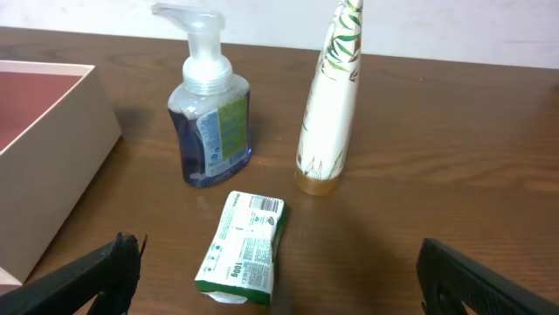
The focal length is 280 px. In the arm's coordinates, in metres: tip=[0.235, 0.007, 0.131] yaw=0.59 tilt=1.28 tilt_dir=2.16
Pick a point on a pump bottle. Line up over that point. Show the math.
Pump bottle: pixel (208, 115)
Where the gripper would land: below the image
Error right in the image ≈ -0.058 m
Error up in the image ≈ 0.157 m
Image right, in the arm's axes = (cos(yaw), sin(yaw)) = (cos(0.59), sin(0.59)) = (0.831, 0.556)
Image up, in the arm's axes = (-sin(yaw), cos(yaw)) = (-0.556, 0.831)
Move = error right · image right + error up · image up = -0.058 · (0.831, 0.556) + 0.157 · (-0.556, 0.831) = (-0.135, 0.098) m
Target = tip + move = (0.235, 0.007) + (-0.135, 0.098) = (0.100, 0.105) m
Length of the move = √((-0.135)² + 0.098²) = 0.167 m
Lined up already (within 0.02 m)? 0.167 ≥ 0.02, so no
